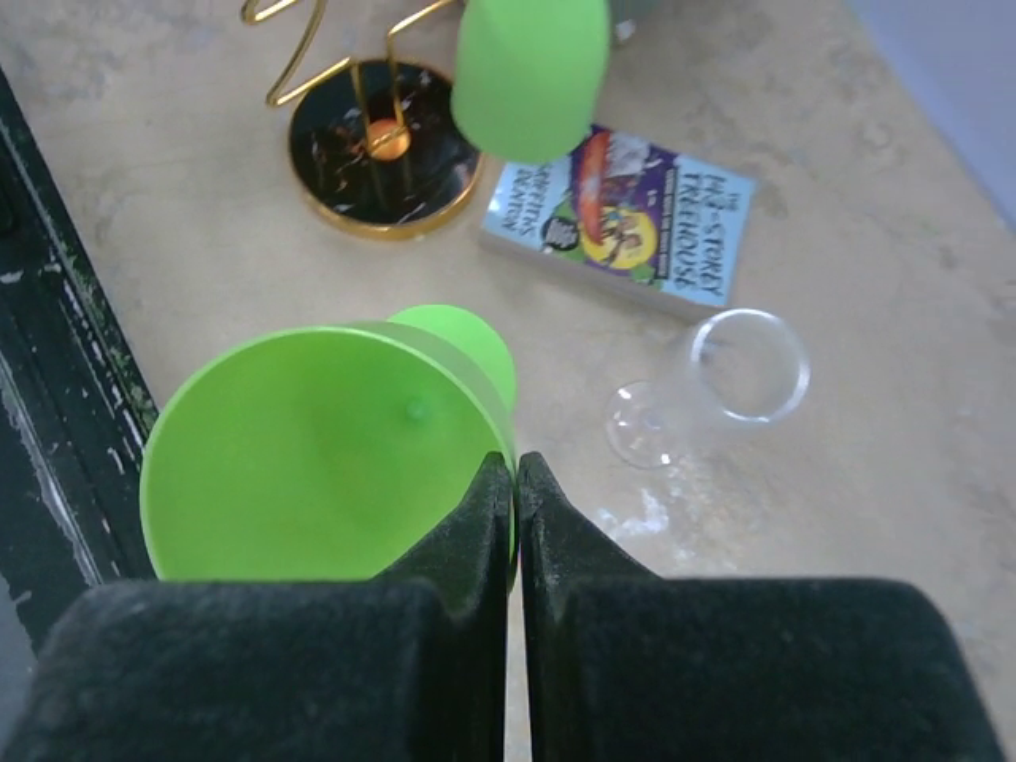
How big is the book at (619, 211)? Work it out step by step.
Real size ≈ 19.9 cm
Edge pixels: (503, 169), (737, 255)
Size in pixels = √((737 - 503)² + (255 - 169)²) = 249 px
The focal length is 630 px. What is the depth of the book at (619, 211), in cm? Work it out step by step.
Distance = focal length · real size / size in pixels = 630 · 19.9 / 249 = 50.3 cm
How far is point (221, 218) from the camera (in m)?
0.49
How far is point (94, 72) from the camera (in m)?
0.51
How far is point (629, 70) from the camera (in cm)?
55.3
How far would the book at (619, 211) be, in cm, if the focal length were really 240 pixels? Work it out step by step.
Distance = focal length · real size / size in pixels = 240 · 19.9 / 249 = 19.2 cm
